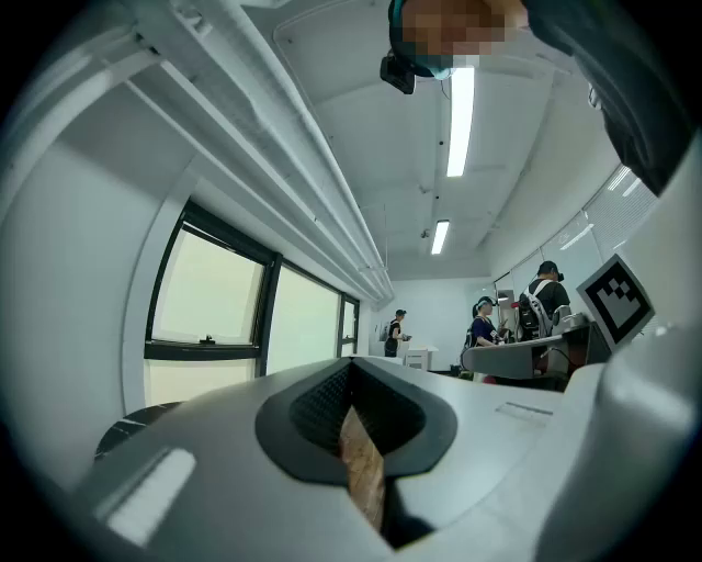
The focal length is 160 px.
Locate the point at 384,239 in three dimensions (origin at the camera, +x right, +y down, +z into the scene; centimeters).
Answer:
(82.0, -90.1, 390.8)

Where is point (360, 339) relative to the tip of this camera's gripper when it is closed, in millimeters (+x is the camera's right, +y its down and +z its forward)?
(209, 1357, 3455)

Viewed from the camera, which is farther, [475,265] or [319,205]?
[475,265]

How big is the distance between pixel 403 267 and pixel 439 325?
1884 mm

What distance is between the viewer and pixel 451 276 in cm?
412.8

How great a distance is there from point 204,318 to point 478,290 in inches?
206.72

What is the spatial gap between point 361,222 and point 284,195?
0.638 metres

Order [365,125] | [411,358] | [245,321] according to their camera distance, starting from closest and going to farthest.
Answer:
1. [245,321]
2. [365,125]
3. [411,358]

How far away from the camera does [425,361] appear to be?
2477 millimetres

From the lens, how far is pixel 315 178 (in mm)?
918

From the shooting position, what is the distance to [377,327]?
4.229 m

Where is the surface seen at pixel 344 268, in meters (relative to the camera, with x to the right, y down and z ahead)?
(-0.082, -0.124, 2.376)

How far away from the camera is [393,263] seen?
15.732ft

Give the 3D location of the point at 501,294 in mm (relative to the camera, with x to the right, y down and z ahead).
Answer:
(3990, 472, 3458)

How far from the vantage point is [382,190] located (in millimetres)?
2471

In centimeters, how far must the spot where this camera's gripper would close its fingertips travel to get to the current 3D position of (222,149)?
121.2

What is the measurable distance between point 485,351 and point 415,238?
4027 millimetres

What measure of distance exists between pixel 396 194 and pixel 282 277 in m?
2.206

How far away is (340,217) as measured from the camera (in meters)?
1.363

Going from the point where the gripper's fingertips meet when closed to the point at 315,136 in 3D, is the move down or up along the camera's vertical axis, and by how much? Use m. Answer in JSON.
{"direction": "up", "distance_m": 0.742}

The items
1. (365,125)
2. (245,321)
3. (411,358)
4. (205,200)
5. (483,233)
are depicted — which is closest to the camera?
(205,200)

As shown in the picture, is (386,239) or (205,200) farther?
(386,239)

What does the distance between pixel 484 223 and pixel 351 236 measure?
3.381 m

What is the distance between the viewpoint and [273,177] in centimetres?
91.5

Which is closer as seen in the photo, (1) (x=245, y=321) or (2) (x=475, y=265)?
(1) (x=245, y=321)

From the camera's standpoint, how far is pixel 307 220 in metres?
1.387

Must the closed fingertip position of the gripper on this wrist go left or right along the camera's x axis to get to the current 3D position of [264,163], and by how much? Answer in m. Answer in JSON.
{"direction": "left", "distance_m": 0.507}
